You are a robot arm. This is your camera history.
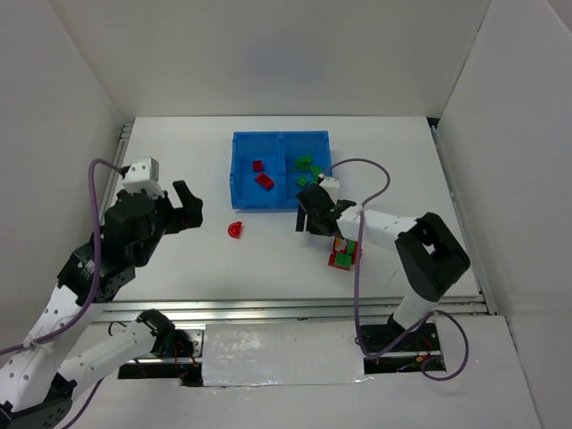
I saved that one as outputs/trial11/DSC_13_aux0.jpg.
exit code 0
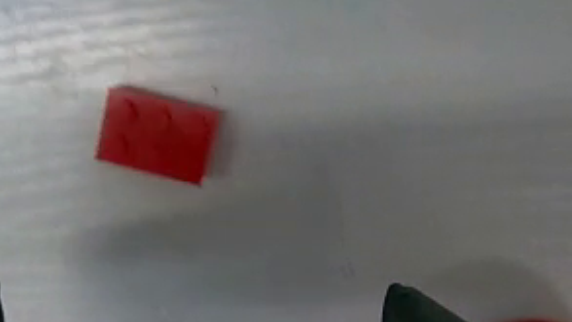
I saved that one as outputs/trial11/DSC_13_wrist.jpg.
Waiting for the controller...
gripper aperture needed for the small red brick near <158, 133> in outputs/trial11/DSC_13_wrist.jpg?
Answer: 1.6 cm
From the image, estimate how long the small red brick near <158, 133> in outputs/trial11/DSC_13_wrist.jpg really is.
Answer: 2.4 cm
